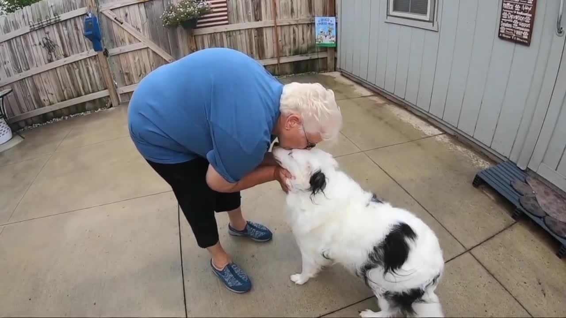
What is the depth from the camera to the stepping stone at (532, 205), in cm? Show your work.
Edges: (523, 195), (539, 217)
Actual span across the line of sight: about 20.1 cm
Span in pixels = sqrt((539 - 523)^2 + (217 - 195)^2) = 27 px
Focal length: about 340 px
Depth = focal length * actual span / span in pixels = 340 * 20.1 / 27 = 253.1 cm
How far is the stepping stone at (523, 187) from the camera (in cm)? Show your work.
Edges: (512, 180), (533, 195)
Actual span across the line of sight: about 20.8 cm
Span in pixels = sqrt((533 - 512)^2 + (195 - 180)^2) = 26 px
Depth = focal length * actual span / span in pixels = 340 * 20.8 / 26 = 272.0 cm
